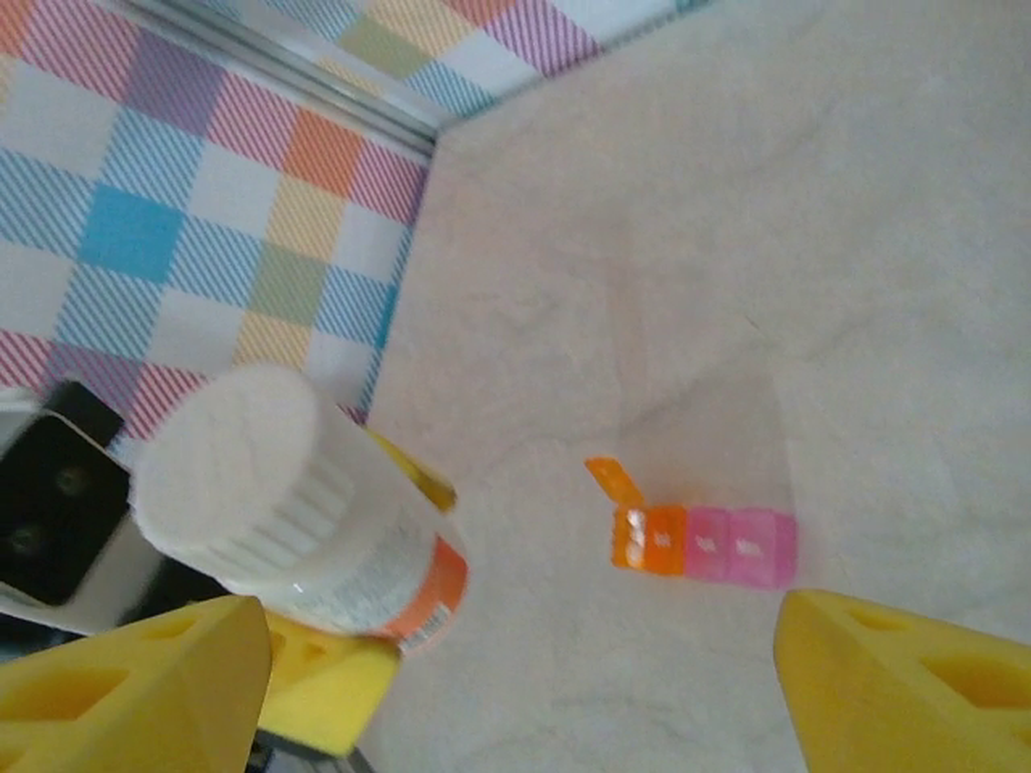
Operator: Looking at the picture, would you say the white ribbed cap @ column 242, row 482 is left or right of the pink end box @ column 735, row 546?
Robot: Left
Operator: For grasp planning: is the width of the white ribbed cap @ column 242, row 482 less than 0.06 meters?
Robot: Yes
Operator: Would a robot that picked up the pink end box @ column 735, row 546 and carried it to the white ribbed cap @ column 242, row 482 need to move it farther from the camera or closer to the camera?
Robot: Closer
Operator: So the gripper opens to 0.09 meters. Is the pink end box @ column 735, row 546 narrow enough for it?
Robot: Yes
